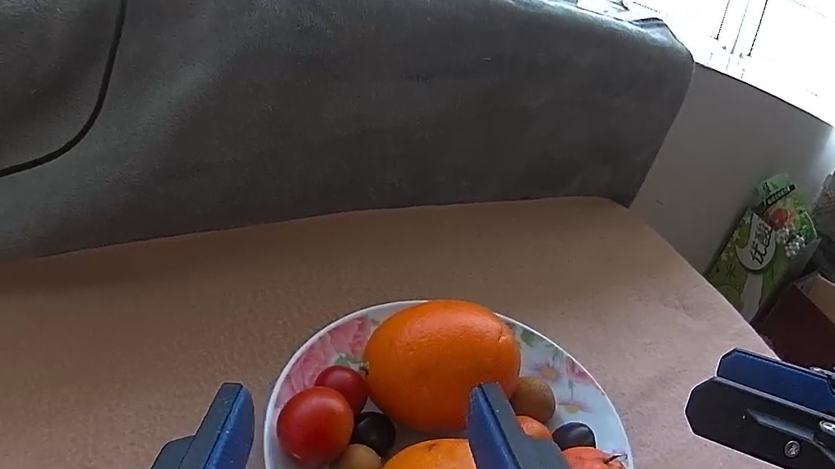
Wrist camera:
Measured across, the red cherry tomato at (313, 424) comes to 3.2 cm.
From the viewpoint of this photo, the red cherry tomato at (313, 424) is 19.2 cm away.
